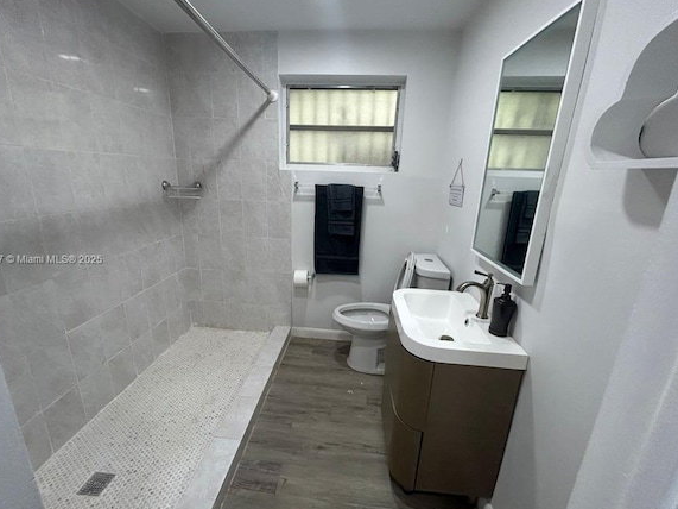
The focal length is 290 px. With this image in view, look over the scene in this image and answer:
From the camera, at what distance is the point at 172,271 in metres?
2.29

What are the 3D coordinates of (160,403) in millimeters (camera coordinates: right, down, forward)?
(-1113, 932, 1752)

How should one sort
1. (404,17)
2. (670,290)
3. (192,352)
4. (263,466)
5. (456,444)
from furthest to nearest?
(192,352) > (404,17) > (263,466) > (456,444) > (670,290)

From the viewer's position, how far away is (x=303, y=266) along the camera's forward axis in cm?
242

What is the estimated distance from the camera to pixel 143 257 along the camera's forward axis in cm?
196

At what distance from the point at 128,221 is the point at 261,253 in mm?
938

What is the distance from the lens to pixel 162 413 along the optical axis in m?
1.68

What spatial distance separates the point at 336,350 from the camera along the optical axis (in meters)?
2.41

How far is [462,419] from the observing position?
45.1 inches

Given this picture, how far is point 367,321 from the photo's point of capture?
2.15 m

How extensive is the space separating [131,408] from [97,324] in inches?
21.9

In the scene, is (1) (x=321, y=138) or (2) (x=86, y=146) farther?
(1) (x=321, y=138)

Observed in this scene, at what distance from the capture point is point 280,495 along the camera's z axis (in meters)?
1.32

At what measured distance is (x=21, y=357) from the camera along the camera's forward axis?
1.22m

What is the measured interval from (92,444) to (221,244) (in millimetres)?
1462

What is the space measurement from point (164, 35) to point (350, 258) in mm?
2081

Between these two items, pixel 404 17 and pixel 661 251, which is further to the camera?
pixel 404 17

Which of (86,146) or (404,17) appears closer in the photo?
(86,146)

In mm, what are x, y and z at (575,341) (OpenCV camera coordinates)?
(677, 254, 863)

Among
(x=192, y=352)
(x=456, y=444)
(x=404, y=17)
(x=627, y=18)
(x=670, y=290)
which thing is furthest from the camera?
(x=192, y=352)

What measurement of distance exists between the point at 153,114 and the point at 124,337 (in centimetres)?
151

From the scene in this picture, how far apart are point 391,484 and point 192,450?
1.02 metres

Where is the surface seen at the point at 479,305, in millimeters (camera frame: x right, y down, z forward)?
(661, 243, 1408)
